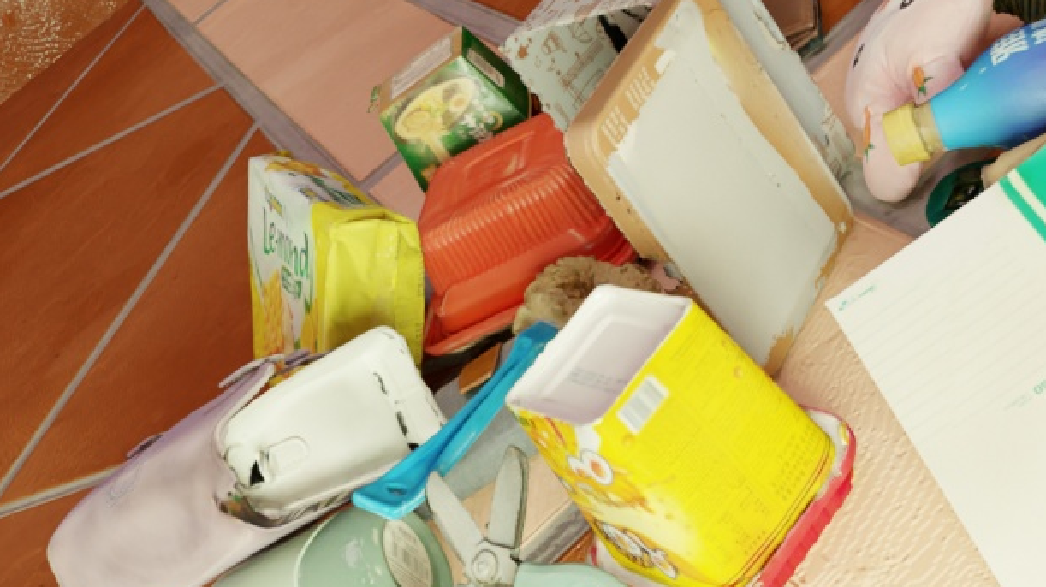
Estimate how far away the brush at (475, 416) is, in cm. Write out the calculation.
Edge pixels: (358, 507), (633, 264)
True size across the line of sight ≈ 19.3 cm
Size in the image = √((633 − 358)² + (507 − 264)²) = 367 px
Focal length ≈ 1570 px
Distance from the camera = focal length × true size / size in the image = 1570 × 19.3 / 367 = 82.6 cm
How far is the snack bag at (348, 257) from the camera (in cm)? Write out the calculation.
Edge pixels: (282, 154), (282, 353)
True size across the line of sight ≈ 13.2 cm
Size in the image = 353 − 154 = 199 px
Distance from the camera = focal length × true size / size in the image = 1570 × 13.2 / 199 = 104.1 cm
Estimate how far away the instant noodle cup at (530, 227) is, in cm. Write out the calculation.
Edge pixels: (424, 352), (629, 243)
True size across the line of sight ≈ 15.3 cm
Size in the image = √((629 − 424)² + (352 − 243)²) = 232 px
Distance from the camera = focal length × true size / size in the image = 1570 × 15.3 / 232 = 103.5 cm
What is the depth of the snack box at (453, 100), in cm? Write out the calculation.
Edge pixels: (397, 151), (514, 70)
True size across the line of sight ≈ 10.8 cm
Size in the image = √((514 − 397)² + (151 − 70)²) = 142 px
Distance from the camera = focal length × true size / size in the image = 1570 × 10.8 / 142 = 119.4 cm
